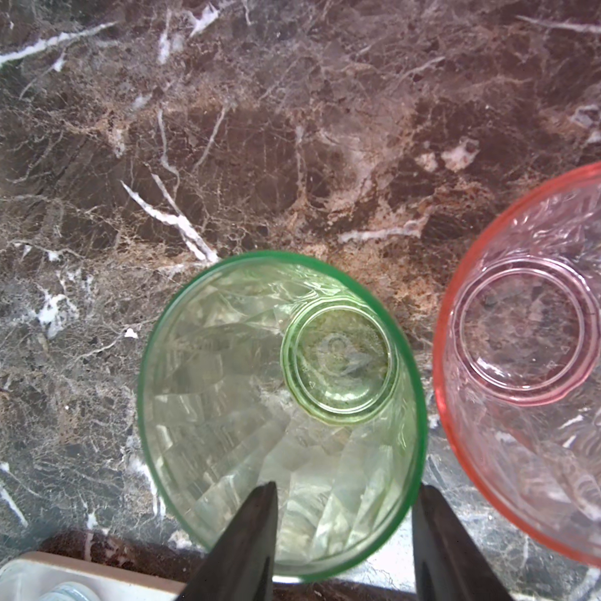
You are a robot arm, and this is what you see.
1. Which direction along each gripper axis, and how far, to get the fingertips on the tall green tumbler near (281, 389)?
left by 31 mm / down by 32 mm / forward by 86 mm
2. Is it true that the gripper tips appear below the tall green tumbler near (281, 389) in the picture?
yep
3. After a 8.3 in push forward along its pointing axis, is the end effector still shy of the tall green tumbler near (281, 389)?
nope
